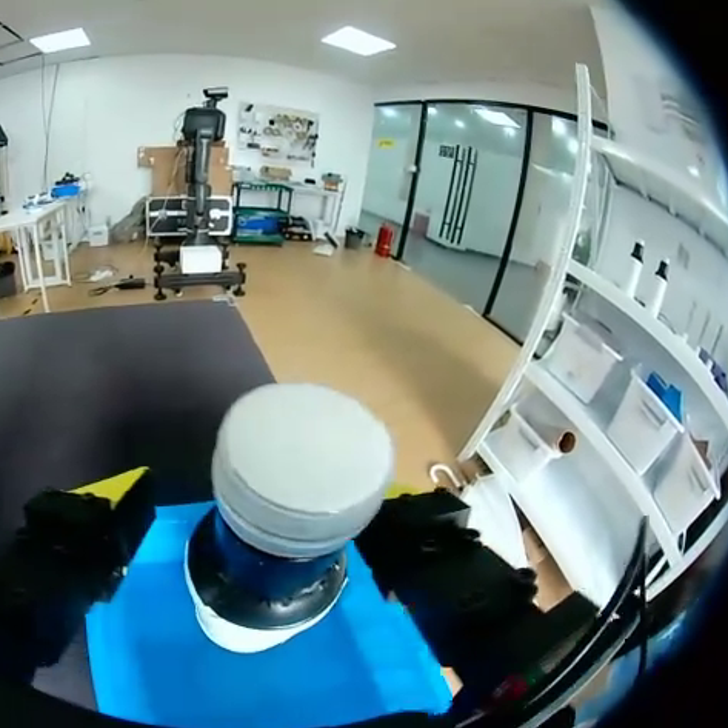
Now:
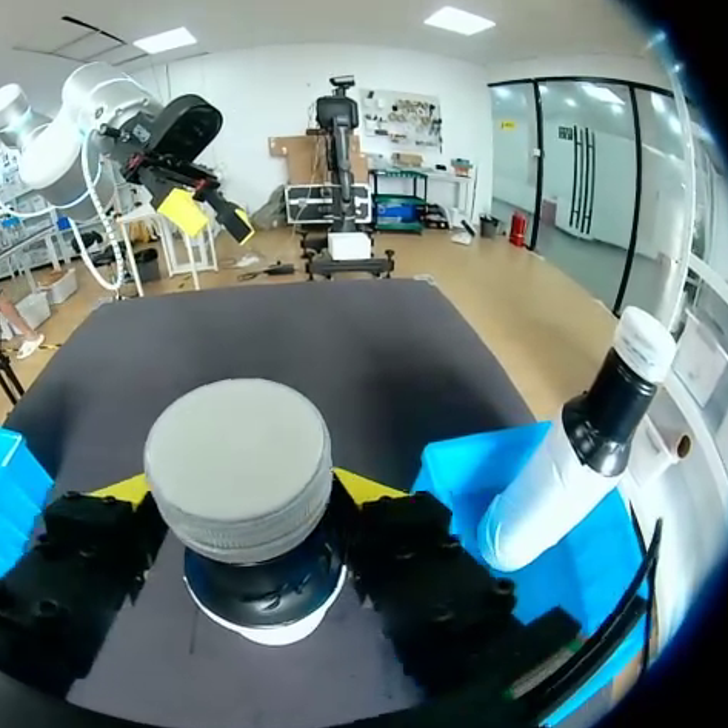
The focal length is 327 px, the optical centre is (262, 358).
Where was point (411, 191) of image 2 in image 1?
[275, 204]
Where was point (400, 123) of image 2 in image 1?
[275, 137]
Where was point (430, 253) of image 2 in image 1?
[288, 264]
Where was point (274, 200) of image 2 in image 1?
[136, 212]
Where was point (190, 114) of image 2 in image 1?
out of view
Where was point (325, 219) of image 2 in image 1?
[179, 231]
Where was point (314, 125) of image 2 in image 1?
[180, 136]
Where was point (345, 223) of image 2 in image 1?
[198, 236]
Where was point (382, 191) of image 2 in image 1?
[244, 204]
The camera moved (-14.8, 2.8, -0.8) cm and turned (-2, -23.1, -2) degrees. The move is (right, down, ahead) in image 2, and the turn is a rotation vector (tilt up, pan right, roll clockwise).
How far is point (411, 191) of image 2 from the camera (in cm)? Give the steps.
Same point in image 1: (275, 204)
Lens distortion: too large to triangulate
Depth by eye ≈ 339.8 cm
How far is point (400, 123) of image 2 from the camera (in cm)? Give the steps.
Same point in image 1: (275, 137)
Lens distortion: too large to triangulate
Depth by eye ≈ 301.5 cm
